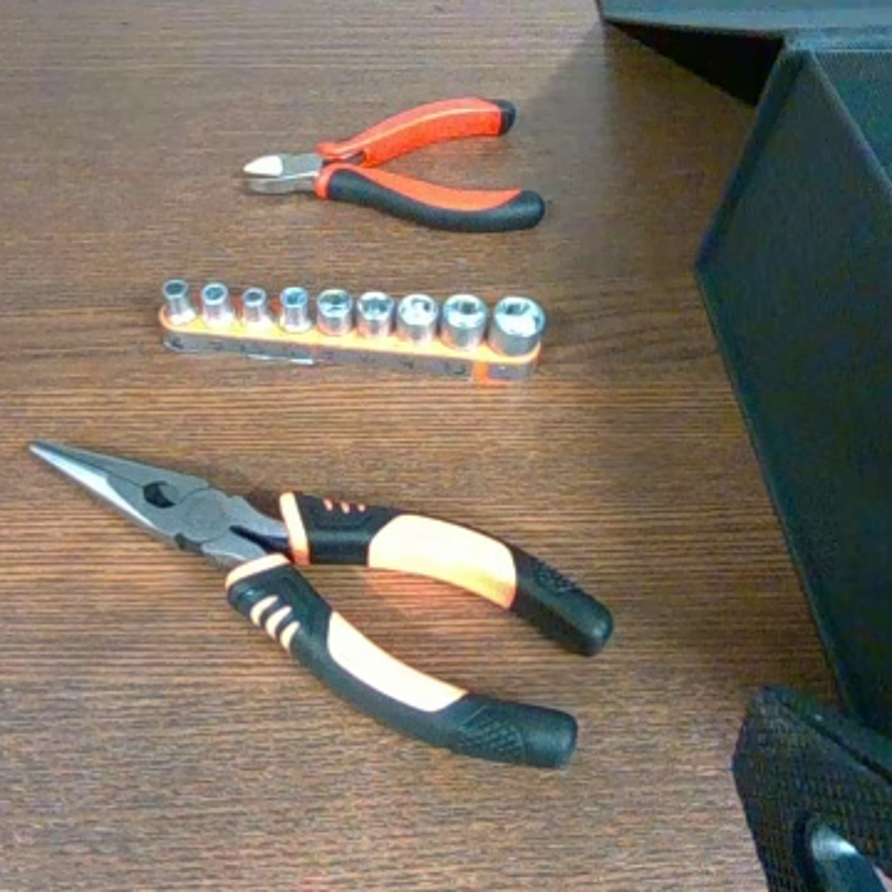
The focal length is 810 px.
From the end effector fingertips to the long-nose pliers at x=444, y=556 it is 4.5 in.
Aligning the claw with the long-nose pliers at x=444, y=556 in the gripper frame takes 0.8 in to the right and 1.7 in down.
